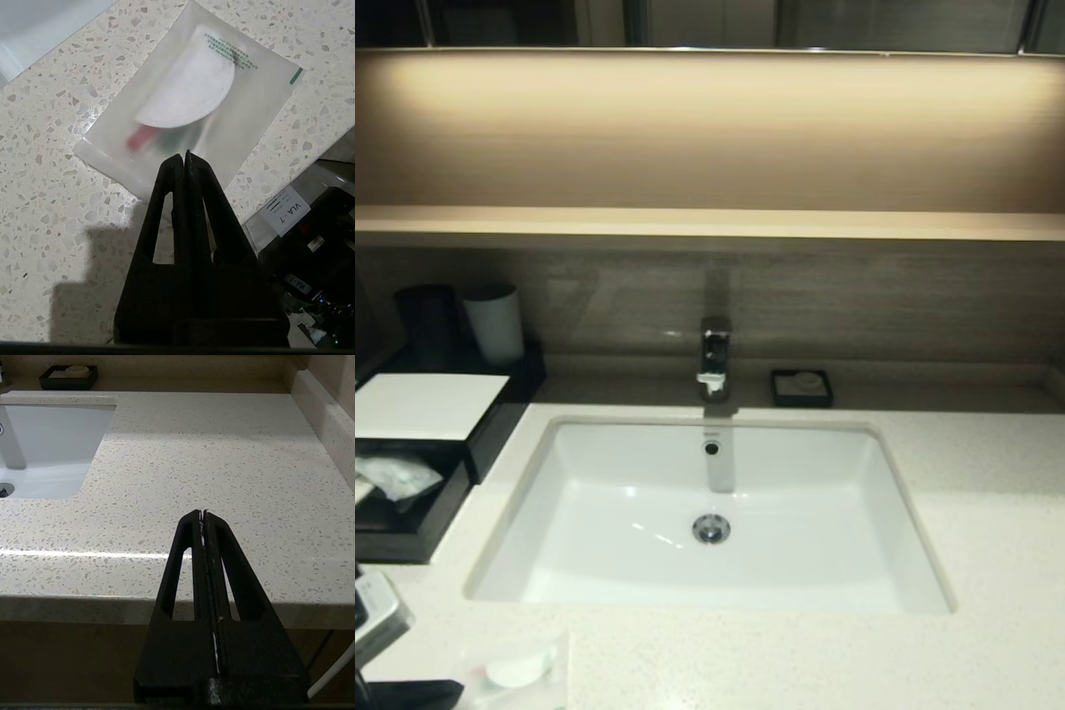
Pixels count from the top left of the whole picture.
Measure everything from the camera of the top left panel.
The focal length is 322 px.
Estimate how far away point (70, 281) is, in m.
0.14
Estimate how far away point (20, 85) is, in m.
0.16
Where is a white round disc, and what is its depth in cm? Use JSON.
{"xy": [197, 94], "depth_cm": 15.9}
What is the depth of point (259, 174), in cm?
15.2
